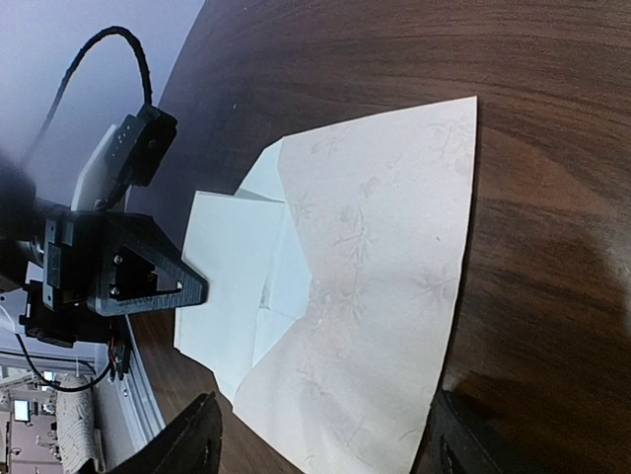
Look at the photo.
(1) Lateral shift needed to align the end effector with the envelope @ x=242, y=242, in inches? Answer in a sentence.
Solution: In the left-right direction, the envelope @ x=242, y=242 is displaced from the claw by 1.8 inches to the left.
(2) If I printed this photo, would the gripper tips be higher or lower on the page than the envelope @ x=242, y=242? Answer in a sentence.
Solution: In the photo, the gripper tips appear lower than the envelope @ x=242, y=242.
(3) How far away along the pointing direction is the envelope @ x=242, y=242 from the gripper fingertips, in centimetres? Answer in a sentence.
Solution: The fingertips would come level with the envelope @ x=242, y=242 after a forward move of 10.0 centimetres.
